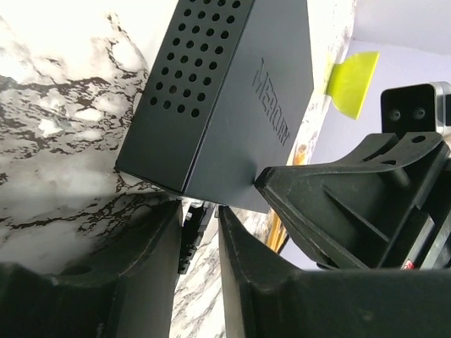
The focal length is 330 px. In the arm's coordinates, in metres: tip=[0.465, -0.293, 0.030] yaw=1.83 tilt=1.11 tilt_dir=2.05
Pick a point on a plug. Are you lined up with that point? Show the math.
Plug: pixel (193, 237)
Going straight down, the gripper lands at: (193, 213)
Error right in the picture ≈ -0.008 m
Error up in the picture ≈ -0.006 m
Picture right, in the arm's axes = (cos(yaw), sin(yaw)) = (cos(1.83), sin(1.83)) = (-0.256, 0.967)
Picture up, in the arm's axes = (-sin(yaw), cos(yaw)) = (-0.967, -0.256)
Move = error right × picture right + error up × picture up = -0.008 × (-0.256, 0.967) + (-0.006) × (-0.967, -0.256) = (0.008, -0.006) m
Goal = tip + move = (0.465, -0.293) + (0.008, -0.006) = (0.473, -0.299) m
Distance to move = √(0.008² + (-0.006)²) = 0.010 m
Lined up (within 0.02 m)? 0.010 < 0.02, so yes
